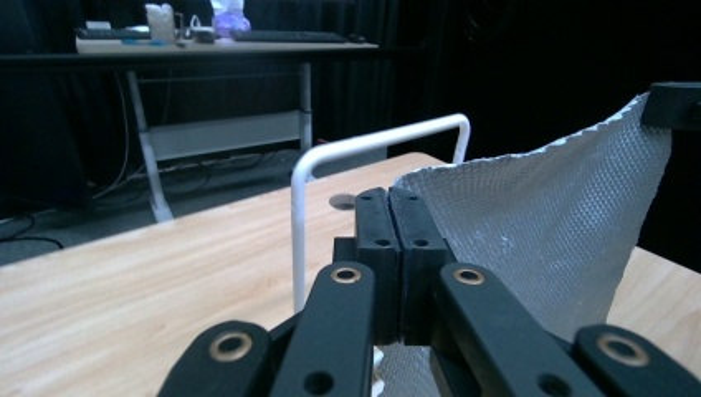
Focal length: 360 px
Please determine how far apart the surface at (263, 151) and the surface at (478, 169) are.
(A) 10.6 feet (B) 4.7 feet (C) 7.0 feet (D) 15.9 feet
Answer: C
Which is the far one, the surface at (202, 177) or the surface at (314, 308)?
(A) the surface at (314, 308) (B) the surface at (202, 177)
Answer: B
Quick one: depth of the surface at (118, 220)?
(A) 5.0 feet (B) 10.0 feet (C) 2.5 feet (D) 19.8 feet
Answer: A
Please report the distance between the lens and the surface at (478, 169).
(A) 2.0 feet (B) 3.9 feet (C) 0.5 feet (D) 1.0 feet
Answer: C
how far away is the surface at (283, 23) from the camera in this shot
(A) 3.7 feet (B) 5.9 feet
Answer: B
